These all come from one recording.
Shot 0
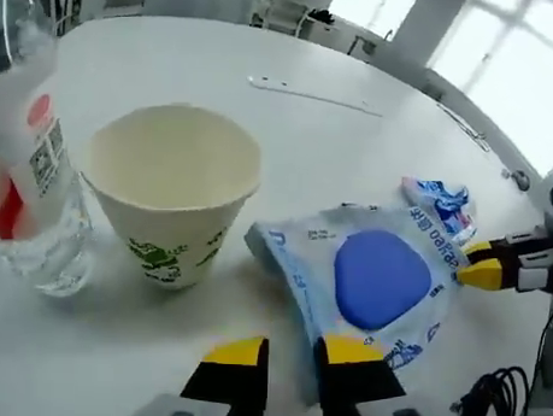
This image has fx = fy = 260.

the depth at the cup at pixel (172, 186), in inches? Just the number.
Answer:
4.9
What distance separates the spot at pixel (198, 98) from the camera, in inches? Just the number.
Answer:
10.9
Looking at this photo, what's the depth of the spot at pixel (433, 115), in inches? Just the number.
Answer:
32.2
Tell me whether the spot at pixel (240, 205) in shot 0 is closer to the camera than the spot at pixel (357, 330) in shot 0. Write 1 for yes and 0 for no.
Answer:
1
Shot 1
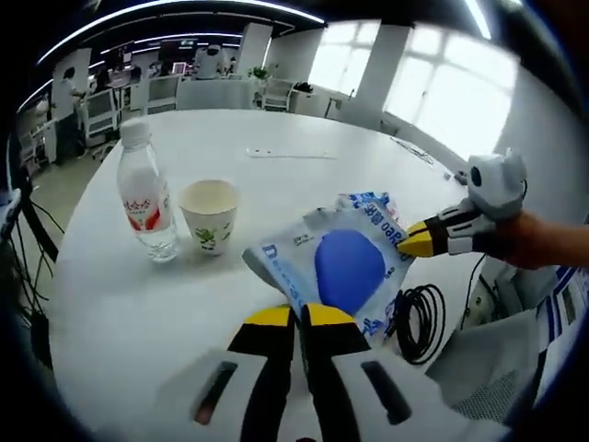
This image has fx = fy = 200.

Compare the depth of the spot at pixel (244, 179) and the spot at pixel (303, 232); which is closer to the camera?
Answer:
spot at pixel (303, 232)
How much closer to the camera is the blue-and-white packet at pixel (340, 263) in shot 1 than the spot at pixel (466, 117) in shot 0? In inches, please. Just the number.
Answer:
67.8
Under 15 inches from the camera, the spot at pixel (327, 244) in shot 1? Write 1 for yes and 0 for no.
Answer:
1
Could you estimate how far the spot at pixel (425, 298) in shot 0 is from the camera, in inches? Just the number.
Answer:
6.9
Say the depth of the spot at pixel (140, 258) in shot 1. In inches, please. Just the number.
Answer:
7.6
